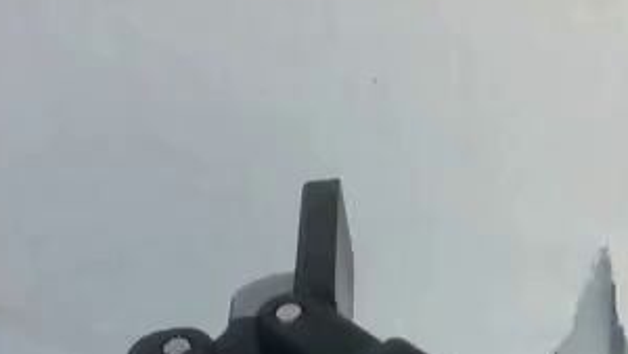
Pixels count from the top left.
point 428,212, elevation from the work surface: 0 millimetres
